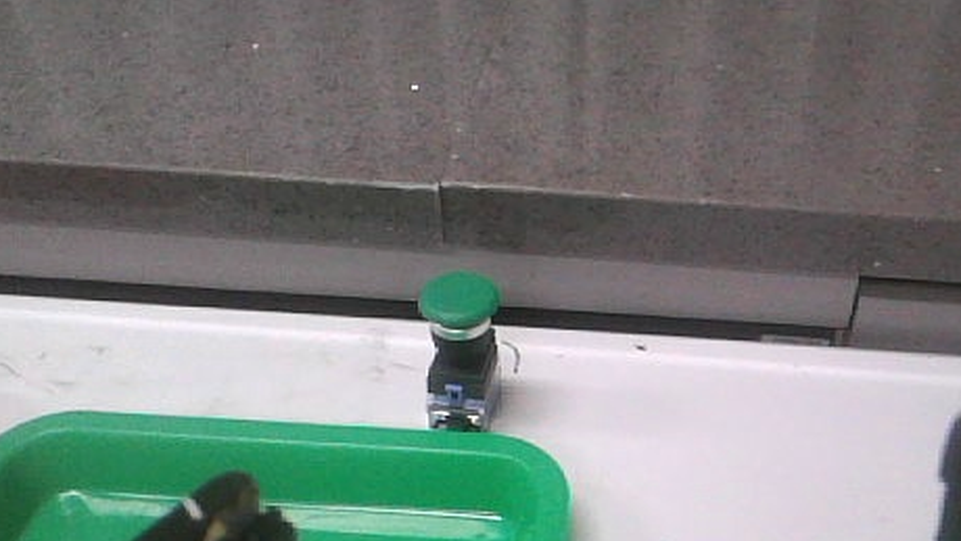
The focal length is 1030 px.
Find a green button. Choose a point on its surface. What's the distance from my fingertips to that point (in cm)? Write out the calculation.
Where the fingertips would meet: pixel (613, 540), depth ≈ 11.7 cm
Green button: pixel (456, 301), depth ≈ 48.1 cm
Forward = object depth - fingertip depth = 48.1 - 11.7 = 36.4 cm
Right of the fingertips ≈ -6.4 cm
Down from the fingertips ≈ -1.1 cm
Total distance = √(forward² + right² + down²) = √(36.4² + (-6.4)² + (-1.1)²) = 37.0 cm
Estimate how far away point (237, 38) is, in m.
0.669
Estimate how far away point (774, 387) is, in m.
0.549
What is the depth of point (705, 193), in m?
0.533
